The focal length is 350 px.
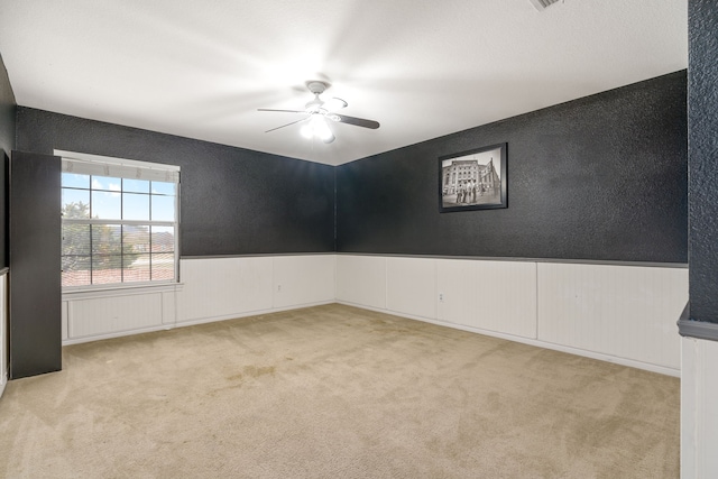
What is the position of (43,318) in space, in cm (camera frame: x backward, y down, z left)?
(-300, 67, 270)

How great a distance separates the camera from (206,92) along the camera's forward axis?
3.27m

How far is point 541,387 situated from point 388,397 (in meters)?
1.17

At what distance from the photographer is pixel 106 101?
3471 millimetres

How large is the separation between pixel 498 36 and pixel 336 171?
4227 millimetres

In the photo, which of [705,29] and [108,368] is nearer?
[705,29]

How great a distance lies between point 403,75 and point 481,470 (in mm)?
2789

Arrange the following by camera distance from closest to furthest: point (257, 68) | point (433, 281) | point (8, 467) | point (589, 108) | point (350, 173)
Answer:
point (8, 467), point (257, 68), point (589, 108), point (433, 281), point (350, 173)

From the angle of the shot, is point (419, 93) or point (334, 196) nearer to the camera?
point (419, 93)

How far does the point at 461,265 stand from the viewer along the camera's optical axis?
4367 mm

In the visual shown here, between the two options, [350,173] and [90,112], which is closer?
[90,112]

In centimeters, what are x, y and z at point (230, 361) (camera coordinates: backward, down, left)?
(-324, 113, 119)

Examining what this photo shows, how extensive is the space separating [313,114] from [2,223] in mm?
2630

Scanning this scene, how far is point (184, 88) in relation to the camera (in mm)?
3164

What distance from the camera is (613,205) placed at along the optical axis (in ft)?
10.5

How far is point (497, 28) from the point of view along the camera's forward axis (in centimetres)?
229

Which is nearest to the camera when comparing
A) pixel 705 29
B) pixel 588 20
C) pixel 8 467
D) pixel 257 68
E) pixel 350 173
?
pixel 705 29

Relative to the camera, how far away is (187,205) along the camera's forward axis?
473 centimetres

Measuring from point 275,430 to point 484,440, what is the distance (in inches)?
46.9

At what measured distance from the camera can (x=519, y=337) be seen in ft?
12.5

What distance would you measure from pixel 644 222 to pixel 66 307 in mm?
5738

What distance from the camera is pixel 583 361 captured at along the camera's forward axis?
10.4ft

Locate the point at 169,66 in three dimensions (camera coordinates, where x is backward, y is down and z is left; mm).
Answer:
(-2779, -1368, 1497)
